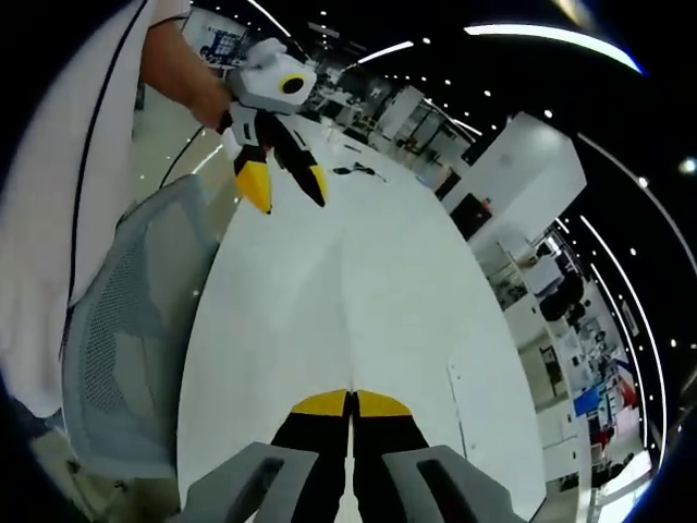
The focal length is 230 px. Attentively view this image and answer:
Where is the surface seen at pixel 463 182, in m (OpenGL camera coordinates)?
(1.637, 1.406, -2.810)

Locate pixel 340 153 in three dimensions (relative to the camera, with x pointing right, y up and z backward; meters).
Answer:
(-0.052, 0.691, -1.115)

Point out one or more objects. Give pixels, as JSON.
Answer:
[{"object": "dark cable", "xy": [356, 170]}, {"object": "grey mesh-backed chair", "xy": [125, 328]}]

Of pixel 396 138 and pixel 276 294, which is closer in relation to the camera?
pixel 276 294

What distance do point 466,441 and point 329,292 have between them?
1.646 feet

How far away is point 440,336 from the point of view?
1.944ft

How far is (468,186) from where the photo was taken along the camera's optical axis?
2.697 meters

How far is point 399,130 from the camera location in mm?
4902

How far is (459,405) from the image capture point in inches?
18.33

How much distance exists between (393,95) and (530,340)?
5727 mm

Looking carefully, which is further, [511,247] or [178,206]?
[511,247]

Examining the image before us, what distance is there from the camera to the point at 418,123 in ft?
15.401

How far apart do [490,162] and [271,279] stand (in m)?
3.310

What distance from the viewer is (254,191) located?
6.95 inches

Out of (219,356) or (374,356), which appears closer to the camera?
(219,356)

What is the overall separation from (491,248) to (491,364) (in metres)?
2.369

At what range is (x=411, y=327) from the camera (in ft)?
1.815

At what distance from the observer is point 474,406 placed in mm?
487
